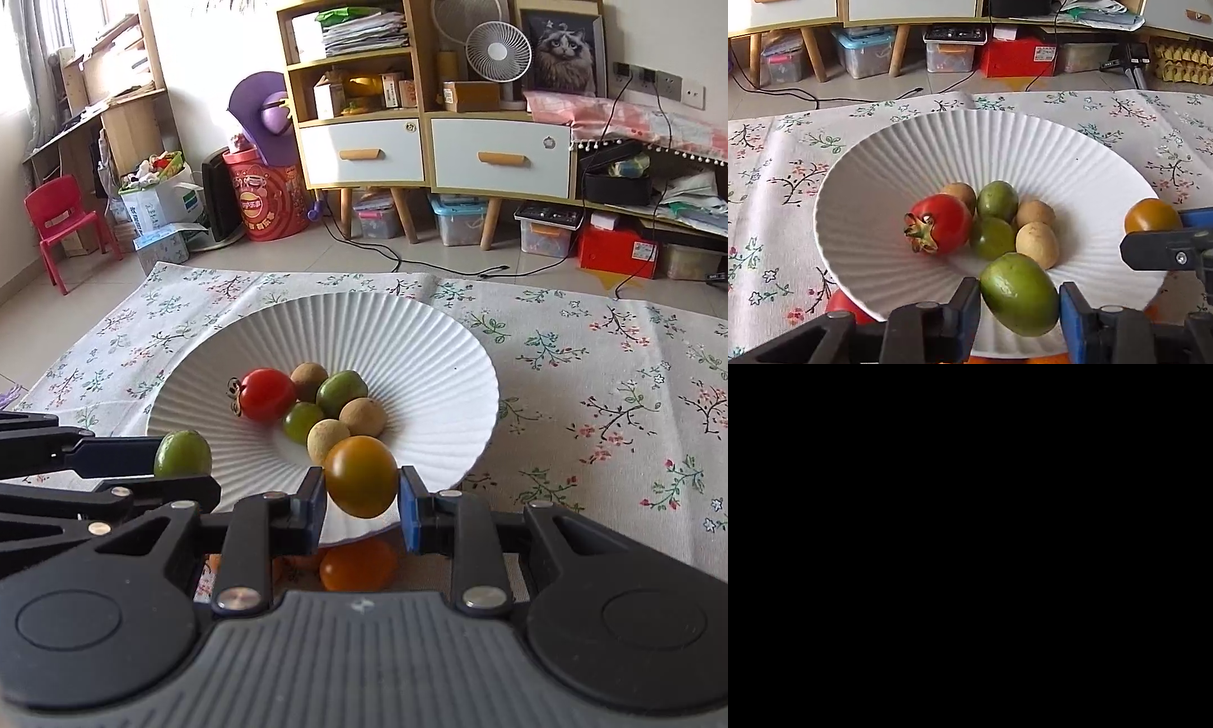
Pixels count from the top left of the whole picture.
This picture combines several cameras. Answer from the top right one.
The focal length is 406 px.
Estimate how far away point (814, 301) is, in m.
0.210
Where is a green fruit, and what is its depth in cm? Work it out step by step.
Location: (1019, 301)
Edge pixels: (996, 259), (1047, 333)
Size in pixels = √((1047 - 996)² + (333 - 259)²) = 90 px
True size ≈ 3.4 cm
Distance = focal length · true size / size in pixels = 406 · 3.4 / 90 = 15.3 cm
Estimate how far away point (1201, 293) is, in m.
0.251
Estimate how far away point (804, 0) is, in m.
0.882
